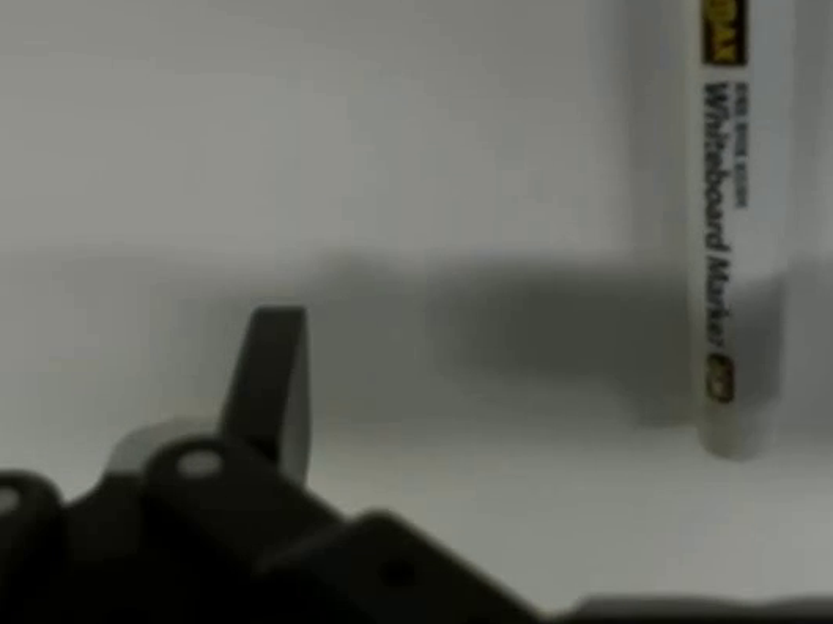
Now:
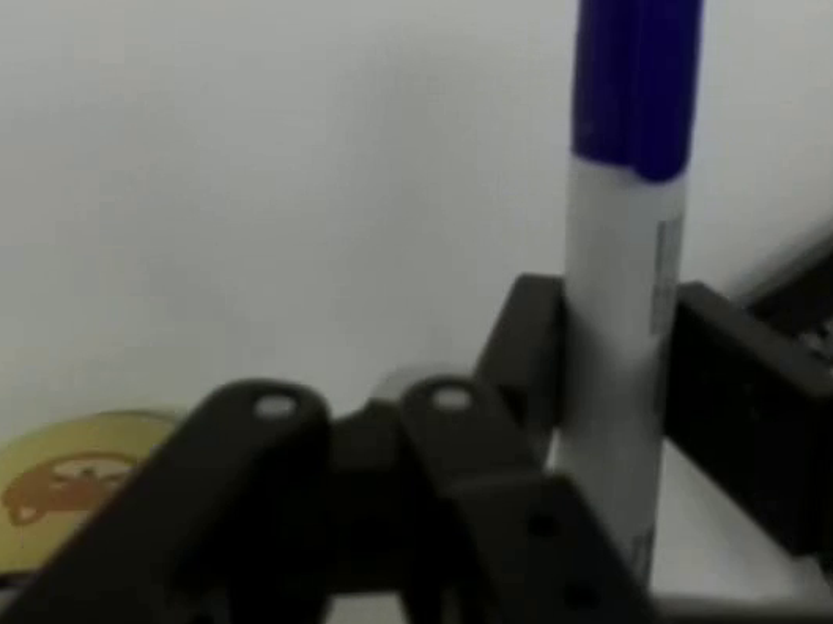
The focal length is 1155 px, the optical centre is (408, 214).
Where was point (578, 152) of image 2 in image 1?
moved
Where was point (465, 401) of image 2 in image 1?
on the gripper
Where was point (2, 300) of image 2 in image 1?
hidden
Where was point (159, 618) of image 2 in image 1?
on the gripper
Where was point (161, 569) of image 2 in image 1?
on the gripper
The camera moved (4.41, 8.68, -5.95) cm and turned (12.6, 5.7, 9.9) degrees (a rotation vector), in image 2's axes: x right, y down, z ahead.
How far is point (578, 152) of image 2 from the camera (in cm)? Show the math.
Match in image 1: it moved, so can't triangulate
Depth ~ 14.5 cm
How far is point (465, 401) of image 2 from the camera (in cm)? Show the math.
Match in image 1: it moves with the camera, so can't triangulate
Depth ~ 12.5 cm
